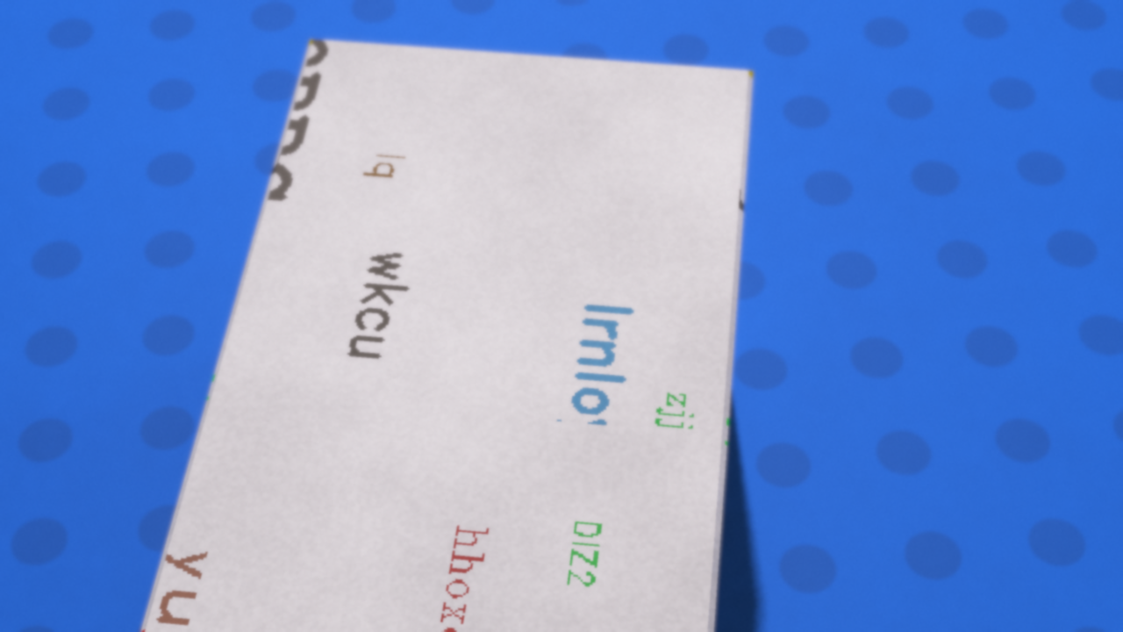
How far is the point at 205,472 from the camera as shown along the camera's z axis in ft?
0.814

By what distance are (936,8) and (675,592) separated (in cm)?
20.8

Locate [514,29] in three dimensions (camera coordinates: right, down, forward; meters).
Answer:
(-0.010, -0.060, 0.405)

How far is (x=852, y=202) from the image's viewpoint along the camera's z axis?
373 millimetres

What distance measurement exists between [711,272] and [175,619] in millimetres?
87

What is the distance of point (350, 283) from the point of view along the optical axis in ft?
0.880

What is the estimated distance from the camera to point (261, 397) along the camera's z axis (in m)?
0.256

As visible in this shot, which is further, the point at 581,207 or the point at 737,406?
the point at 737,406

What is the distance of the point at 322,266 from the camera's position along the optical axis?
0.270m

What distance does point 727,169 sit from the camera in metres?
0.282

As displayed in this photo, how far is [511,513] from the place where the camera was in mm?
244

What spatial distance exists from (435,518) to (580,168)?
0.063m

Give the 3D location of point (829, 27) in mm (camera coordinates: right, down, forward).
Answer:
(56, -60, 405)

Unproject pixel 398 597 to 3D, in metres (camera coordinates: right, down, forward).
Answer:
(-0.020, 0.034, 0.236)

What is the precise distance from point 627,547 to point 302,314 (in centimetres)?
5.7

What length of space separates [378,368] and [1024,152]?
6.79 inches

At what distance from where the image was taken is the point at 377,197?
279 mm

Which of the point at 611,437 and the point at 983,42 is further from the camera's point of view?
the point at 983,42

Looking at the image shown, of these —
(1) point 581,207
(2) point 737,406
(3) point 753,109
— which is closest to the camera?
(1) point 581,207

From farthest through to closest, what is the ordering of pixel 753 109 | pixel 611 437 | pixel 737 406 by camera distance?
pixel 753 109, pixel 737 406, pixel 611 437

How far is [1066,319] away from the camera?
0.354 metres

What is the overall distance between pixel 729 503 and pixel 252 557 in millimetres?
111
